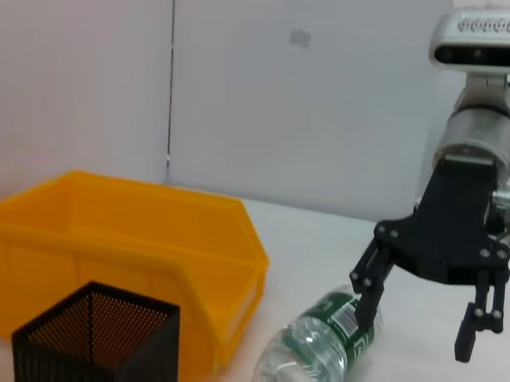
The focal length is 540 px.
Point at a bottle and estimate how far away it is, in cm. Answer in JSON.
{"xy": [320, 346], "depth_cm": 41.6}
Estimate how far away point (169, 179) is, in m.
0.886
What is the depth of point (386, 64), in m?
0.762
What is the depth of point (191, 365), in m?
0.418
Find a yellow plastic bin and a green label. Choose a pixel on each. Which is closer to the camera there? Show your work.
Yellow plastic bin: at (180, 247), depth ≈ 53.0 cm
Green label: at (335, 310), depth ≈ 45.2 cm
Depths: 45.2 < 53.0
Closer to the camera: green label
